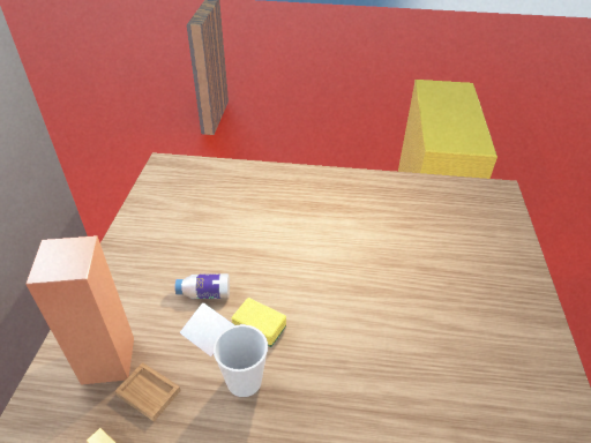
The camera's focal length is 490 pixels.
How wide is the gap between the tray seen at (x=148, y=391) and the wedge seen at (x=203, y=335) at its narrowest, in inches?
3.1
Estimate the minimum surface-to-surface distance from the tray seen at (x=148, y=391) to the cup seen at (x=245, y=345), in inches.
2.9
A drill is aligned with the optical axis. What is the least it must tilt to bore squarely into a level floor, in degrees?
48
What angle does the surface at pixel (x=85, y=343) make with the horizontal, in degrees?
90
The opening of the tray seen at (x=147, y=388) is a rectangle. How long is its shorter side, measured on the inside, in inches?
1.9
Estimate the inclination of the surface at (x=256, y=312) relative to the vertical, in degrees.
90
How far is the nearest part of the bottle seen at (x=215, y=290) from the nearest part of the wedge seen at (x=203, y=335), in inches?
0.7
